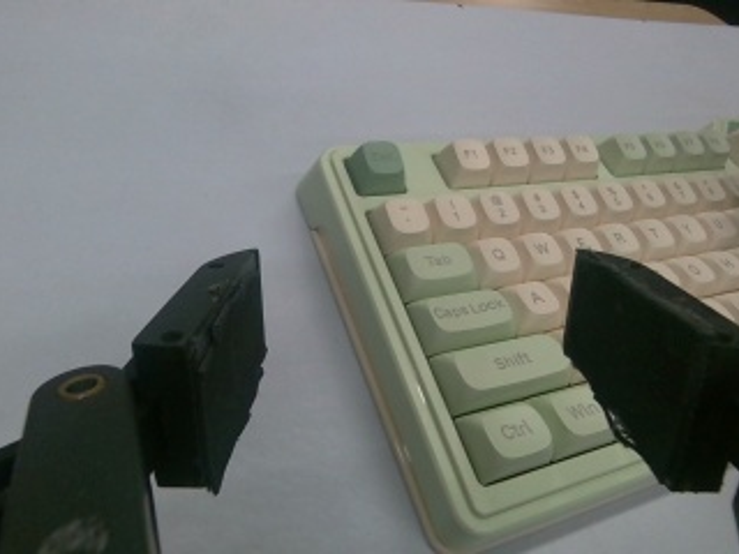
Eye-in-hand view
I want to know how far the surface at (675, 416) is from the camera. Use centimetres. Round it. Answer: 7
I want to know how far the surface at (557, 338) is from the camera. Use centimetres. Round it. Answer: 16
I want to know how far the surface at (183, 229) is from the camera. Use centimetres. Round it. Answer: 19
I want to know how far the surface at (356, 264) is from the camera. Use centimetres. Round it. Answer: 16
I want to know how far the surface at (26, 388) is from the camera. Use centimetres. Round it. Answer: 14
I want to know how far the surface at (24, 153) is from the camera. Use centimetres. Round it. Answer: 20
